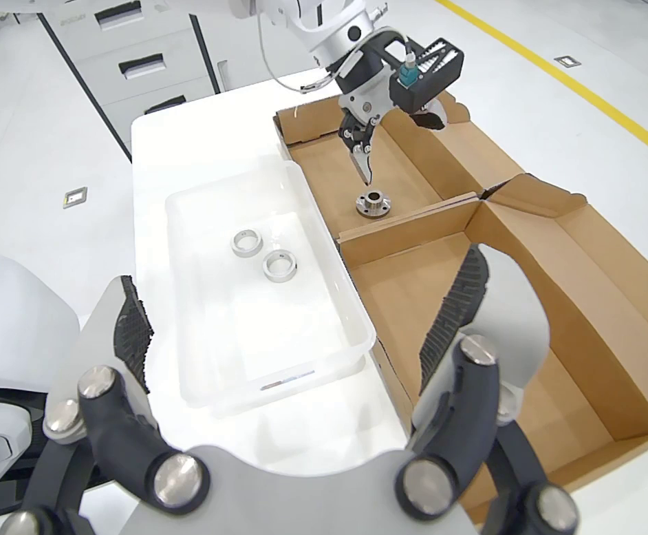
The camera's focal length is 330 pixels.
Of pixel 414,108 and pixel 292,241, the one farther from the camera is pixel 292,241.
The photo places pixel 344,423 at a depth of 0.379 metres.
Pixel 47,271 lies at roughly 1.288 metres from the camera.
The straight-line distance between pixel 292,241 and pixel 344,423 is 0.268 metres.
